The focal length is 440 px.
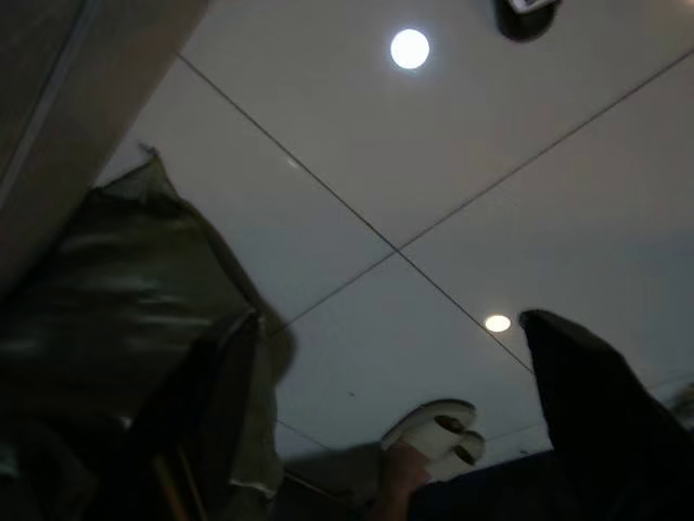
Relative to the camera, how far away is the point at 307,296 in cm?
74.4

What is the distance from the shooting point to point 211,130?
0.582 meters

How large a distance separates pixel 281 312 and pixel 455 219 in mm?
335

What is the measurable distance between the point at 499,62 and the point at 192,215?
0.455 metres

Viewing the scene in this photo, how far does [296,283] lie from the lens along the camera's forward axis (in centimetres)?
72.6

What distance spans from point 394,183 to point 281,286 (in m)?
0.257

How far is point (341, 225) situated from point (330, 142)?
0.127 meters

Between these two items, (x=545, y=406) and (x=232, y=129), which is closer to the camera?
(x=545, y=406)

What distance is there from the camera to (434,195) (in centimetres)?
62.1

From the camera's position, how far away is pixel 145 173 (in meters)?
0.604

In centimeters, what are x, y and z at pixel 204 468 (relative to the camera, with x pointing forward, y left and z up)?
(7.4, 2.5, -3.6)

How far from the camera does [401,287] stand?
0.720 m

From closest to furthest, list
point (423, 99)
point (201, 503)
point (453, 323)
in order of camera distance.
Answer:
point (201, 503), point (423, 99), point (453, 323)

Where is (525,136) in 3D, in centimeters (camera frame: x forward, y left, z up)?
(56.5, -22.1, 15.4)

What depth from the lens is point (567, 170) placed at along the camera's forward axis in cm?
58.8

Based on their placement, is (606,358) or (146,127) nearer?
(606,358)

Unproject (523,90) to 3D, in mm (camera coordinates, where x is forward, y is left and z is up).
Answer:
(534, -206, 201)

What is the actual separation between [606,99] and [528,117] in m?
0.090

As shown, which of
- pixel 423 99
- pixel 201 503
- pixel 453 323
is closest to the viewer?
pixel 201 503

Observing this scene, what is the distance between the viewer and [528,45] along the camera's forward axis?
0.505 m

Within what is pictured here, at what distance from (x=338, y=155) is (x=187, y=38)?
0.227 m

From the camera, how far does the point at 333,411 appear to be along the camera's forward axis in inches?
37.53
